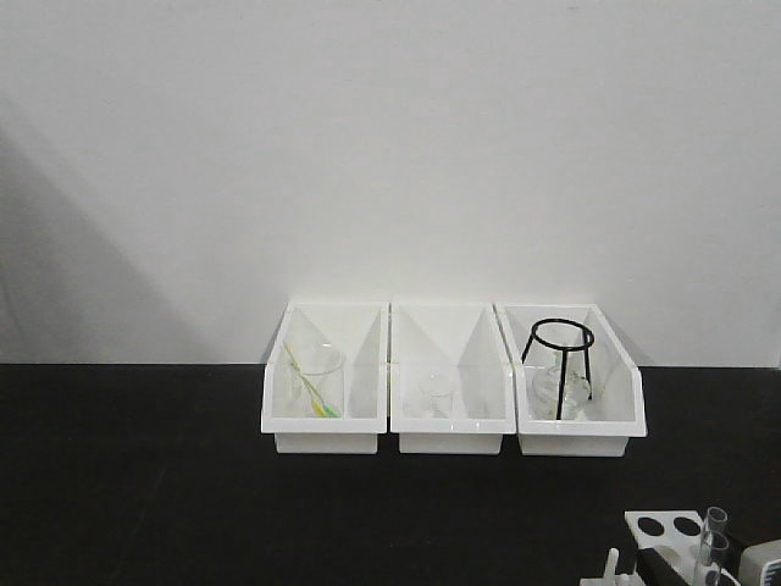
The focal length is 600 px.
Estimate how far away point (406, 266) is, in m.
0.899
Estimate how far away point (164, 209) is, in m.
0.868
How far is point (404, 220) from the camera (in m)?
0.869
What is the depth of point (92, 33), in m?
0.769
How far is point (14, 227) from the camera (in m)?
0.874
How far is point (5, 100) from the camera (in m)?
0.794
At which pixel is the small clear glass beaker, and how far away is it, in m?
(435, 397), 0.867 m
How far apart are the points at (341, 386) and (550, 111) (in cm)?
48.5
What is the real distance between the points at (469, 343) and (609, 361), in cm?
20.9
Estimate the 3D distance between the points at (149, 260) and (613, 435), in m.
0.695
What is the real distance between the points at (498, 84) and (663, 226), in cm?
32.1
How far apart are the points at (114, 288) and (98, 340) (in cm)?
9.7
